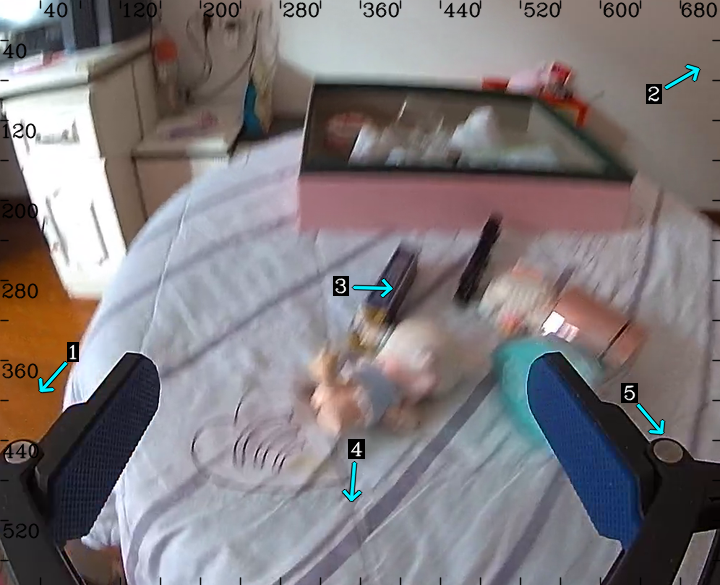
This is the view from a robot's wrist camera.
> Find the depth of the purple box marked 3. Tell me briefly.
Looks like 26 cm.
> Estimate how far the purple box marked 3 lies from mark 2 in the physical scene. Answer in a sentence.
The distance is about 203 cm.
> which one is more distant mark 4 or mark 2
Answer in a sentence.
The farther one is mark 2.
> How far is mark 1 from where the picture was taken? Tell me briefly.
Around 97 cm.
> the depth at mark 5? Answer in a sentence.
Mark 5 sits about 20 cm away.
